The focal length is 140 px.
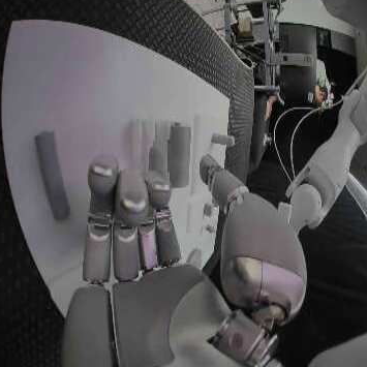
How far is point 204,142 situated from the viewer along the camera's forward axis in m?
0.25

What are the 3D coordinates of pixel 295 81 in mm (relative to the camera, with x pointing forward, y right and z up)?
(825, 934, 687)

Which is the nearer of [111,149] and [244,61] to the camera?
[111,149]

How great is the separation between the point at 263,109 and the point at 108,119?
1.46m

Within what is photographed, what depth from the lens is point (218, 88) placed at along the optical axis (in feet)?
0.90

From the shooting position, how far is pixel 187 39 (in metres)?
0.17

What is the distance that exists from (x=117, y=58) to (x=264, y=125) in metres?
1.53

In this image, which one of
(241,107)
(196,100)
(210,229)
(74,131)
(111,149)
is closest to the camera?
(74,131)

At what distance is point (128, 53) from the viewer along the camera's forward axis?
0.354 ft

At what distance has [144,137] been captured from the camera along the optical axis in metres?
0.14

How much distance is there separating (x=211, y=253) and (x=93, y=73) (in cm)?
46.3

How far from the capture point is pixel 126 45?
0.341 feet

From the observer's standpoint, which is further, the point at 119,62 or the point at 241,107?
the point at 241,107

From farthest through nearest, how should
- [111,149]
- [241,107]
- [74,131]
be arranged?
[241,107] → [111,149] → [74,131]

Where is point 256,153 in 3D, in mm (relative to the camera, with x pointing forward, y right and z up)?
(1353, 779, 256)

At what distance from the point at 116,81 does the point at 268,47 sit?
52.12 inches

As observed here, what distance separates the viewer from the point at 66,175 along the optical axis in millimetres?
88

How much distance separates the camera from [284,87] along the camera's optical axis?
89.4 centimetres

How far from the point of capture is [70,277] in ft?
0.32

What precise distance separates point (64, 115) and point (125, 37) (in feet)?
0.27

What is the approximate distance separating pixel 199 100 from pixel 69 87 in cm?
18.8

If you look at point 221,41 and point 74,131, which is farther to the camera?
point 221,41

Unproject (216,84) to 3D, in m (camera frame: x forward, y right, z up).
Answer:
(0.263, 0.070, 0.169)
